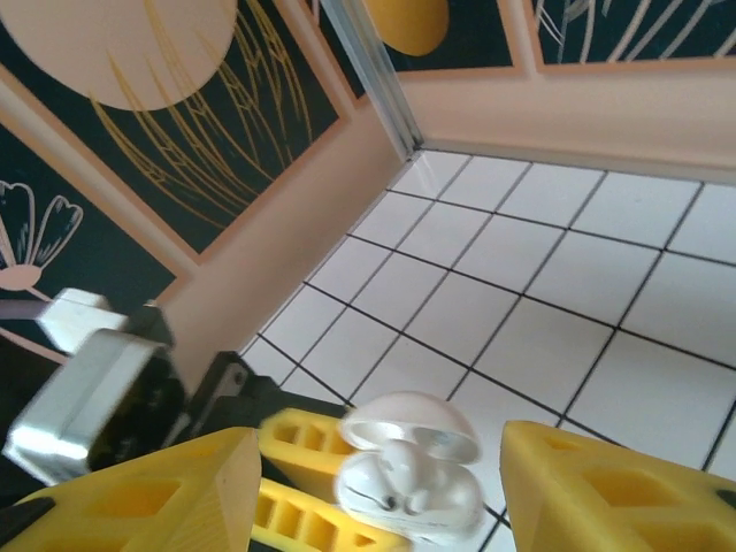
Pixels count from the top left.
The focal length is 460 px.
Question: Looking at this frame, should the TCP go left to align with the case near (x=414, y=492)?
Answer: No

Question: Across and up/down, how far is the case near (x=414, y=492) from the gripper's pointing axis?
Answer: Right 1.2cm; down 4.3cm

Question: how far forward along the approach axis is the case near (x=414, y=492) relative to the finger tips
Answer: 2.4cm

